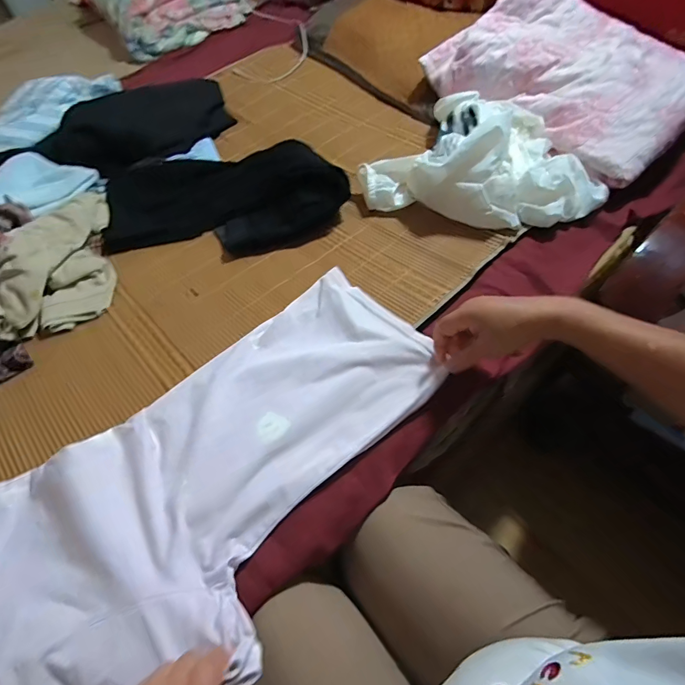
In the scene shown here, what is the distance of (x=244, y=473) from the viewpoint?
44.7 centimetres

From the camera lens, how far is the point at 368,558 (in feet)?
1.500

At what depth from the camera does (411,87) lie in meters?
0.949

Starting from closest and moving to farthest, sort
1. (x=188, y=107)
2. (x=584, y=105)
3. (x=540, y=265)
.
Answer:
(x=540, y=265) → (x=584, y=105) → (x=188, y=107)

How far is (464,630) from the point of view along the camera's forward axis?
1.337 feet

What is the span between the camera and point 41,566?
1.309 feet

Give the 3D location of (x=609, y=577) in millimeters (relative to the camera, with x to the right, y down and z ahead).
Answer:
(467, 414, 711)

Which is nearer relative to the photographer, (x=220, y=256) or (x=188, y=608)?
(x=188, y=608)

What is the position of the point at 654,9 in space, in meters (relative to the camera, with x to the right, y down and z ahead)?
(0.615, -0.657, 0.841)

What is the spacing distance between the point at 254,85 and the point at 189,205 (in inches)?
18.44

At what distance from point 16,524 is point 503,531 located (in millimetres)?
816

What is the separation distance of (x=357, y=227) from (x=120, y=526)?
573 mm

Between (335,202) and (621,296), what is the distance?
18.02 inches

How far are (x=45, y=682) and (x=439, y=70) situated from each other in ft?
3.765

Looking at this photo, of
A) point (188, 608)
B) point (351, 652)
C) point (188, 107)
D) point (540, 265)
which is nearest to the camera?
point (188, 608)

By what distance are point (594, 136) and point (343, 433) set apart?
65.2 centimetres

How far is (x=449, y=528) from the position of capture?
0.467 metres

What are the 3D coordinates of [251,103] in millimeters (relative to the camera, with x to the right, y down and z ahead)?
(-229, -596, 1017)

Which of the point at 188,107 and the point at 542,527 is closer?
the point at 542,527

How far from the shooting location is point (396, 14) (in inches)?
40.46

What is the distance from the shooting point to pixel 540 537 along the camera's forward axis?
0.782 metres

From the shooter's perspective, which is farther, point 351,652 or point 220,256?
point 220,256

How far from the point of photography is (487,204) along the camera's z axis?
25.28 inches
